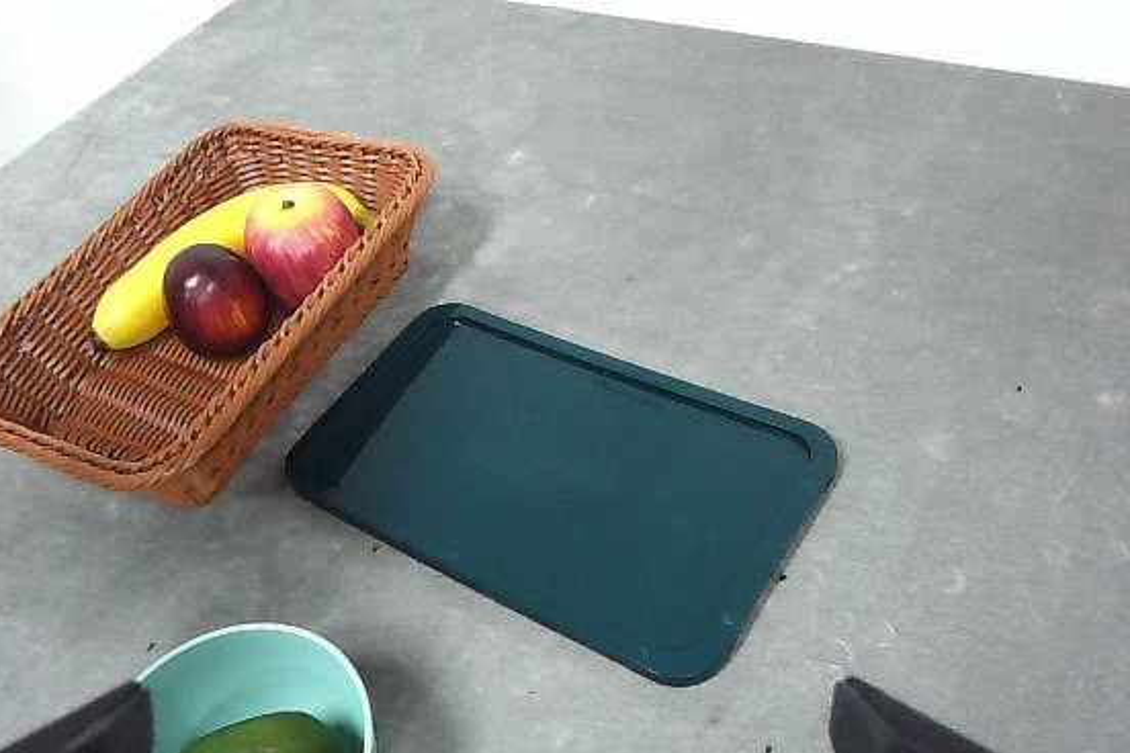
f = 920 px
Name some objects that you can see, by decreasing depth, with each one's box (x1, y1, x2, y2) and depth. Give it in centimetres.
yellow banana: [92, 182, 375, 350]; 56.7 cm
red apple: [246, 182, 360, 309]; 54.4 cm
red apple: [164, 243, 270, 356]; 53.9 cm
dark green tray: [287, 305, 837, 685]; 46.4 cm

